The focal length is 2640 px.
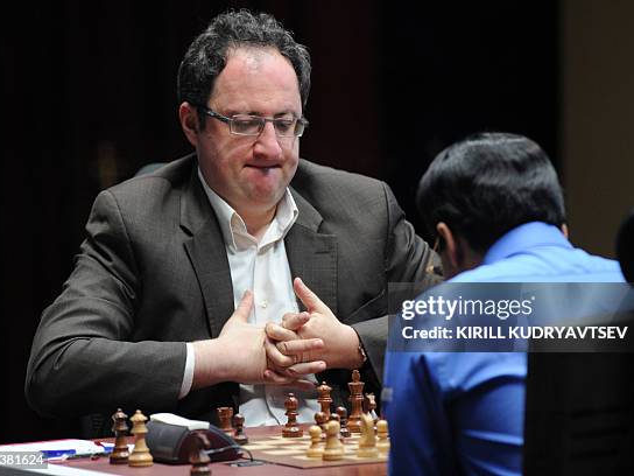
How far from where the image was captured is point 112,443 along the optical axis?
17.4ft

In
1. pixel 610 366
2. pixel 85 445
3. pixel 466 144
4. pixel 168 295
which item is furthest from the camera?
pixel 168 295

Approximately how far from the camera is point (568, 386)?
338cm

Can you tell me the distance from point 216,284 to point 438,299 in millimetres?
2638

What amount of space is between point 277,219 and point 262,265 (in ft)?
0.60

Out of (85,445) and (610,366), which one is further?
(85,445)

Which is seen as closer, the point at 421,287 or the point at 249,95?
the point at 421,287

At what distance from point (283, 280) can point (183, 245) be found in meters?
0.30

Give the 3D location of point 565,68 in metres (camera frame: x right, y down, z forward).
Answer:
(1.18, -0.80, 12.47)

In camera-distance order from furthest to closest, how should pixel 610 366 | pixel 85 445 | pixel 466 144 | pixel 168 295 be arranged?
pixel 168 295 > pixel 85 445 > pixel 466 144 > pixel 610 366

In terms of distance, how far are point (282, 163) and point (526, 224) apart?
2.44m

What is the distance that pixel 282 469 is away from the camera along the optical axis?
14.7ft

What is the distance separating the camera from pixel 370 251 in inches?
267

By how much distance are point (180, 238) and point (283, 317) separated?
1.66 ft

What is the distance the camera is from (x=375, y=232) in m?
6.86

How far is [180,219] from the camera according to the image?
6.54 metres

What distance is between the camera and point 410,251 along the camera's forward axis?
7.00 m

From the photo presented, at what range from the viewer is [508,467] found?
12.0 feet

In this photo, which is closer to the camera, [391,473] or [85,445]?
[391,473]

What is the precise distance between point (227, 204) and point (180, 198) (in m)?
0.16

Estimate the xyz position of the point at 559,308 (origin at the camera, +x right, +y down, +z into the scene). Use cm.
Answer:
(34, 10, 367)

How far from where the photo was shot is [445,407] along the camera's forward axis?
12.1 feet

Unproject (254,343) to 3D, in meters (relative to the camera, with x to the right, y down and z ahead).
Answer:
(-0.14, 0.24, 5.93)
